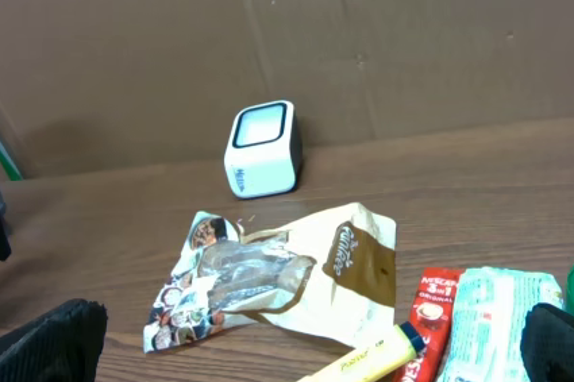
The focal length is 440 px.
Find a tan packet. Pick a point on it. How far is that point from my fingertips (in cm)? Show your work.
Where the fingertips would meet: pixel (313, 323), depth ~ 9.5 cm
Tan packet: pixel (299, 277), depth ~ 35.1 cm
Ahead = object depth - fingertip depth = 35.1 - 9.5 = 25.6 cm
Right of the fingertips ~ -1.2 cm
Down from the fingertips ~ 5.7 cm
Distance = sqrt(ahead**2 + right**2 + down**2) = sqrt(25.6**2 + (-1.2)**2 + 5.7**2) = 26.3 cm
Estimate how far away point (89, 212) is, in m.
0.68
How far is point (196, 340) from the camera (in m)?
0.37
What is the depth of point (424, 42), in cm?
57.0
